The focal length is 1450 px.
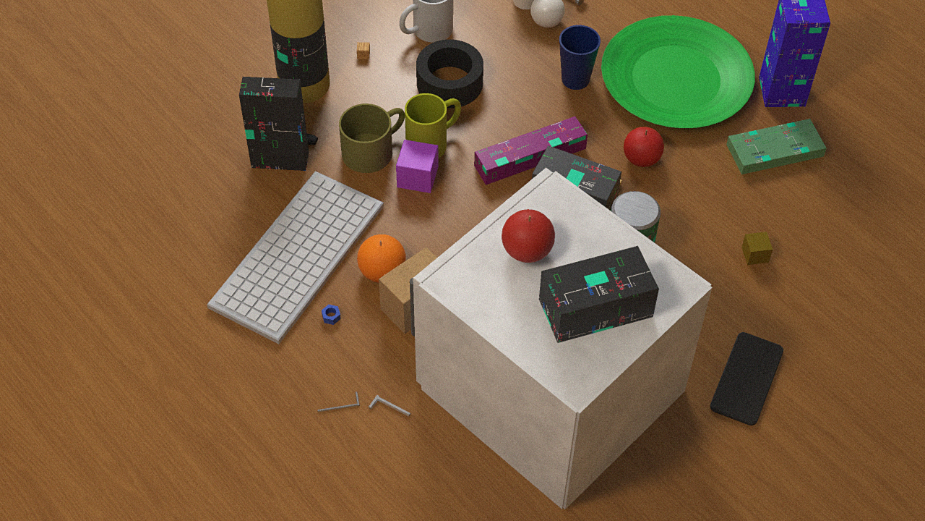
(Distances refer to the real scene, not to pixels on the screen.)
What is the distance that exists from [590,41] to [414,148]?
1.211 feet

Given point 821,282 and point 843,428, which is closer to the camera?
point 843,428

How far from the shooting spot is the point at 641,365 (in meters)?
1.874

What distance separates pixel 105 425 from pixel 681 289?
0.846 metres

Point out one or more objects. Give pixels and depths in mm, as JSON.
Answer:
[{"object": "ball", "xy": [548, 12], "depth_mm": 2512}]

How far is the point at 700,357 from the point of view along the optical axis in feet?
7.088

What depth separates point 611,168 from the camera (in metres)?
2.279

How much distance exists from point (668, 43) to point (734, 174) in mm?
301

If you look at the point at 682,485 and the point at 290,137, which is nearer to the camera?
the point at 682,485

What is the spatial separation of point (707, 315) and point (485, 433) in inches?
16.06

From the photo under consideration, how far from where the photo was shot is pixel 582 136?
2363 mm

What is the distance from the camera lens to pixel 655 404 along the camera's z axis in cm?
204.7

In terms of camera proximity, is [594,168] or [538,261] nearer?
[538,261]

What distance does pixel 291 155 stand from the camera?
233.3 centimetres

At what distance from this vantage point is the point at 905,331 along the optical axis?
219.1cm

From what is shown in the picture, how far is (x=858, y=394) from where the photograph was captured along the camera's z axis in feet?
6.974

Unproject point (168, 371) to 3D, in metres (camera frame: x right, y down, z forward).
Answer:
(-0.434, 0.164, 2.138)

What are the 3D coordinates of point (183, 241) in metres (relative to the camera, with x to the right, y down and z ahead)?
(-0.440, -0.030, 2.277)
